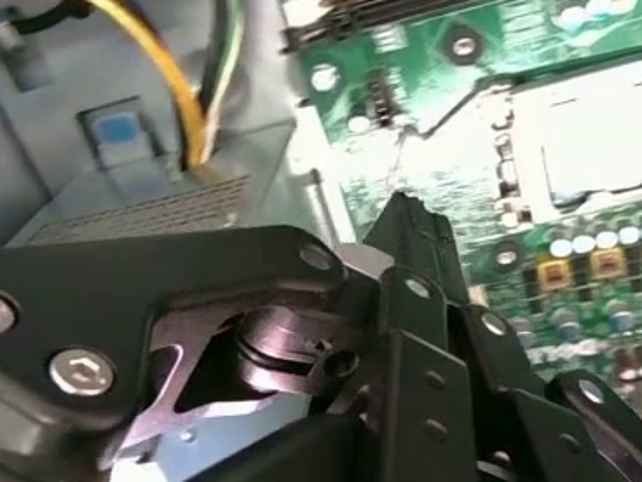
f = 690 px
Is point [316, 325] or point [494, 6] the nearer one? Reply in plain English. In this photo, of point [316, 325] and point [494, 6], the one closer to the camera is point [316, 325].
Say the depth of point [368, 362]. Reply in plain English. From the lens, point [368, 362] is about 101 mm away.
What is the depth value of point [471, 309]? Reply in plain English. Point [471, 309] is at a depth of 126 mm.
Report the depth value at point [400, 470]. Reply in plain English. Along the camera's viewing axis, point [400, 470] is 72 mm out.
